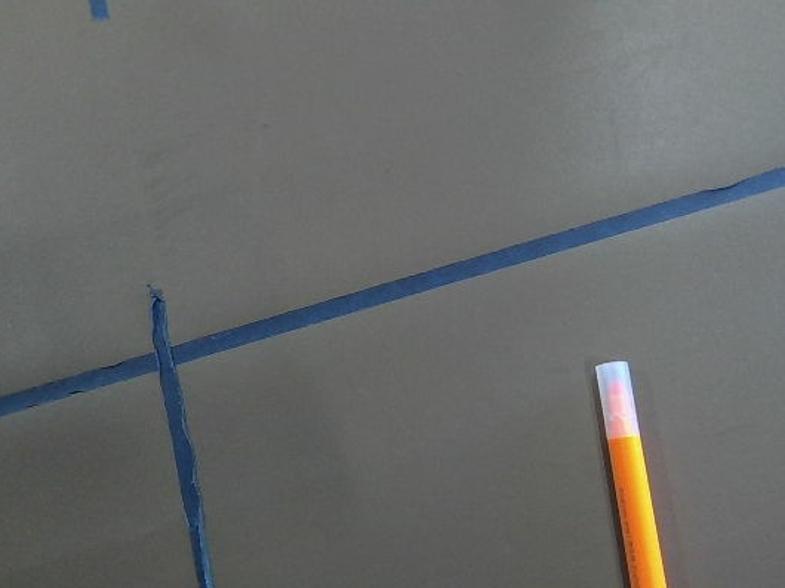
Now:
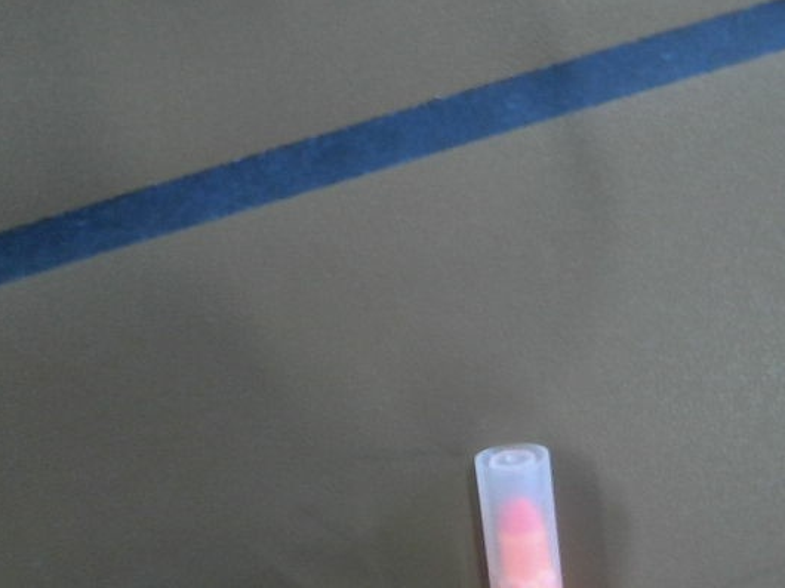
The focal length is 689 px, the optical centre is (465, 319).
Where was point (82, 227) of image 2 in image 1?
[433, 272]
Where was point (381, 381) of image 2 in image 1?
[552, 334]
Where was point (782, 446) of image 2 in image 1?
[734, 363]
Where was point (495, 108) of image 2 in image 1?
[596, 226]
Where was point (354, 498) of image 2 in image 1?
[541, 386]
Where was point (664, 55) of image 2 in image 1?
[662, 206]
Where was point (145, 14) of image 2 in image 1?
[463, 196]
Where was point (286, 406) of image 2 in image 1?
[512, 344]
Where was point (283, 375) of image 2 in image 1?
[511, 331]
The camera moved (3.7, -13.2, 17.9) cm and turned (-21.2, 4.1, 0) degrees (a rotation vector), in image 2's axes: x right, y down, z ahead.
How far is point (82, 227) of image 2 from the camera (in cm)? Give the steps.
Same point in image 1: (433, 272)
Lens distortion: small
Without the rotation = (433, 272) rotated by (21.2, -4.1, 0) degrees = (377, -5)
Shift in x = 377 - 82 = 295 px
Pixels from centre = 377 - 465 = -88 px
Depth = (focal length * move right - pixels from centre * move ahead) / shift = (689 * 3.7 - (-88) * 17.9) / 295 = (2549.3 - (-1575.2)) / 295 = 4124.5 / 295 = 14.0 cm
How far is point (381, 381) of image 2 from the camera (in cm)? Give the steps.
Same point in image 1: (552, 334)
Lens distortion: small
Without the rotation = (552, 334) rotated by (21.2, -4.1, 0) degrees = (506, 70)
Shift in y = 70 - 381 = -311 px
Pixels from centre = 70 - 319 = -249 px
Depth = (focal length * move down - pixels from centre * move ahead) / shift = (689 * (-13.2) - (-249) * 17.9) / (-311) = (-9094.8 - (-4457.1)) / (-311) = -4637.7 / (-311) = 14.9 cm
